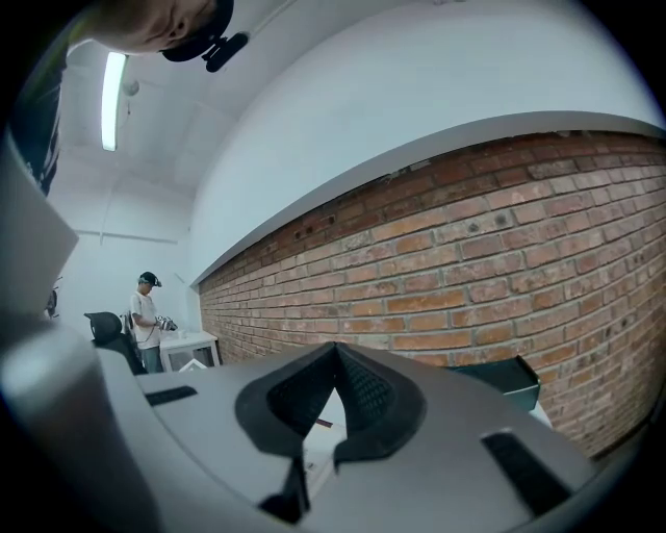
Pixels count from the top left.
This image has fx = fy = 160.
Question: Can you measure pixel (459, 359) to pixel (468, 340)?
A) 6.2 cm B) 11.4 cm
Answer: A) 6.2 cm

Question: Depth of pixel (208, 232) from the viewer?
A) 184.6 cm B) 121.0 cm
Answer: B) 121.0 cm

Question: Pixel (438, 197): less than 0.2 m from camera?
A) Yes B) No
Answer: B) No

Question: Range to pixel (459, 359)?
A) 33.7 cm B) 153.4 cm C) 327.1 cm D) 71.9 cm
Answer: A) 33.7 cm

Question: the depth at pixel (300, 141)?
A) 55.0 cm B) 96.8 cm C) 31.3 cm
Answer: A) 55.0 cm

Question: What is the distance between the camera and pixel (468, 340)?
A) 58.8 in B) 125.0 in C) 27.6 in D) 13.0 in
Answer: D) 13.0 in

